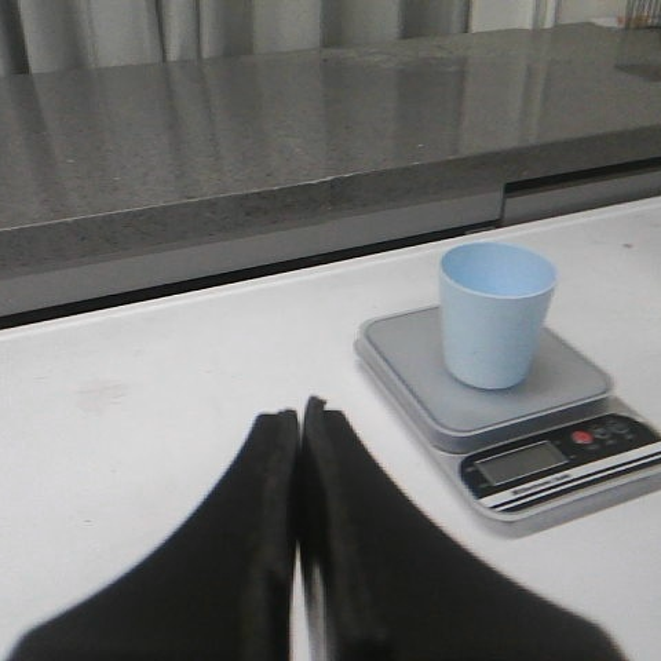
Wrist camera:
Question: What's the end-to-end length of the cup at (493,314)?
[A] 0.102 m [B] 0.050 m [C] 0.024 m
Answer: A

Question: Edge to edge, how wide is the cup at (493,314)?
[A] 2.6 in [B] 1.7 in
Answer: A

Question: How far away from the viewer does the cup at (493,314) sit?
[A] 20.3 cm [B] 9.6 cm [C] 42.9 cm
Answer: C

